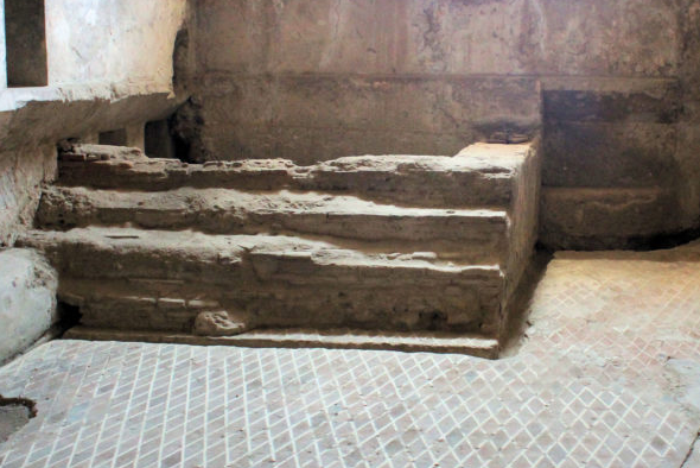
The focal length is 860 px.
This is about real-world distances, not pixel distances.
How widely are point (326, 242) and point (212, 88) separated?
321 cm

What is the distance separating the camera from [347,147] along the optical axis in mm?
8014

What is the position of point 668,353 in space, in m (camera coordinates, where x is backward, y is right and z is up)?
(-4.73, 1.82, -0.68)

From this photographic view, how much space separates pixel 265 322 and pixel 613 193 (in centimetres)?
375

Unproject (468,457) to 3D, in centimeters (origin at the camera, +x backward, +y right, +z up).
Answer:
(-366, 51, -96)

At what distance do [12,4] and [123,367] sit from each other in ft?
8.39

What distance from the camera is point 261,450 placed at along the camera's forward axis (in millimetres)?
3822

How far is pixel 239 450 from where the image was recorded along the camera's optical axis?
383cm

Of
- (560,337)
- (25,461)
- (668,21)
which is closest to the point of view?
(25,461)

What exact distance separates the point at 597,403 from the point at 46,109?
12.8ft

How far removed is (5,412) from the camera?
4.34m

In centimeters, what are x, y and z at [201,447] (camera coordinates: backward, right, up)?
(-387, -65, -94)

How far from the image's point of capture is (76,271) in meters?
5.64

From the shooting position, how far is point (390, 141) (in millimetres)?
7914

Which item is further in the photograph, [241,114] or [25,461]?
[241,114]

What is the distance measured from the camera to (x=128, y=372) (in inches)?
189

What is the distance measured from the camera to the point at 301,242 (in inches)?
217

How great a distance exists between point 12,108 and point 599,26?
187 inches

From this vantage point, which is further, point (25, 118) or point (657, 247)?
point (657, 247)

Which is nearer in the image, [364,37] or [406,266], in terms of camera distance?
[406,266]

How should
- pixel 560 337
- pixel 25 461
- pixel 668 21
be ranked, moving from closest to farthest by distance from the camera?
pixel 25 461 < pixel 560 337 < pixel 668 21

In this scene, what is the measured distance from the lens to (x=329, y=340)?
5.11m

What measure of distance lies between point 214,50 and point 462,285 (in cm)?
412
